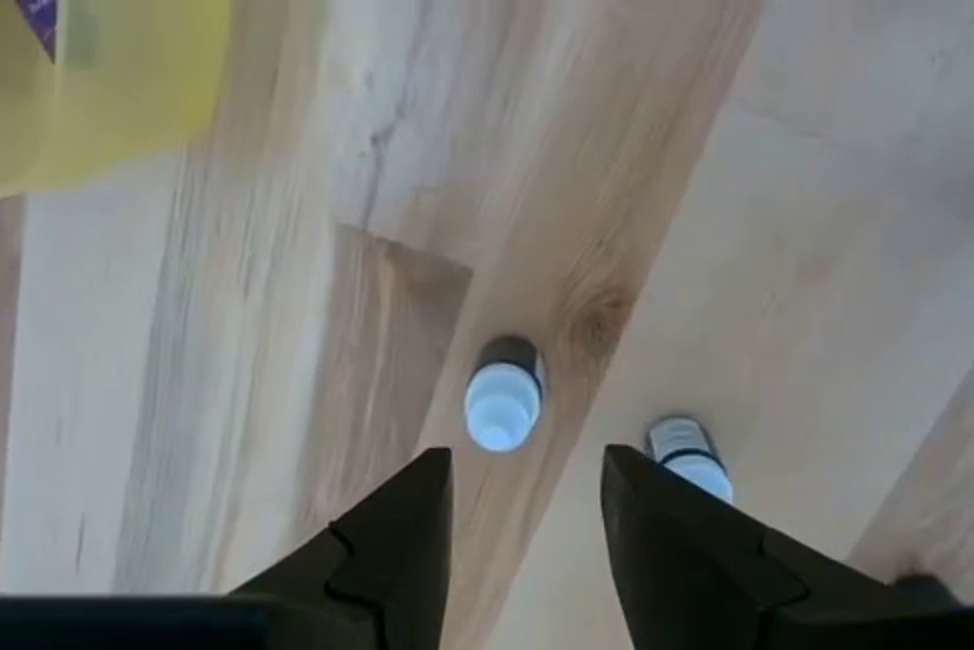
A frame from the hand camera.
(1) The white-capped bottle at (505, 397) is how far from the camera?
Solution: around 154 mm
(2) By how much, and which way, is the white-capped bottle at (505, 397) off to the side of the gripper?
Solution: left 3 mm
